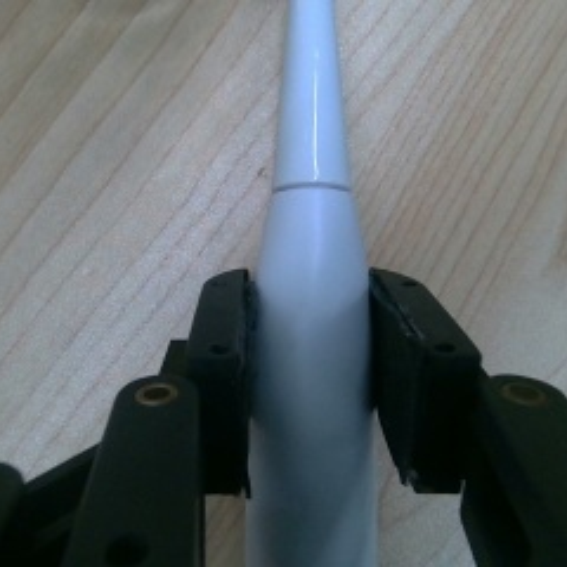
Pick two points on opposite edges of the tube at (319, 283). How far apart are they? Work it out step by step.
Physical size ≈ 1.9 cm
Endpoints: (256, 283), (367, 283)
Apparent size = 367 - 256 = 111 px
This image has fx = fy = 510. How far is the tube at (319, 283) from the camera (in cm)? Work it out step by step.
Distance = focal length * physical size / apparent size = 510 * 1.9 / 111 = 8.7 cm
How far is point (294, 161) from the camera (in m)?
0.091
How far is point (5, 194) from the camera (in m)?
0.114
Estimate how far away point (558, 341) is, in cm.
11.2
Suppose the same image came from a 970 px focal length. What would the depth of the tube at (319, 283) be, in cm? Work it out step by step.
Distance = focal length * physical size / apparent size = 970 * 1.9 / 111 = 16.6 cm
